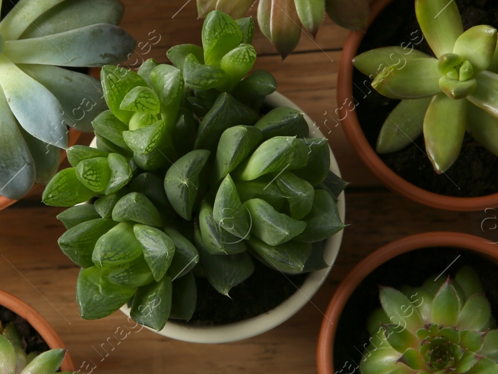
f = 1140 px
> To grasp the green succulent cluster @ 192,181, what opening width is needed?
112 millimeters
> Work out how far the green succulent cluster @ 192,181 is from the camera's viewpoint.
426 millimeters
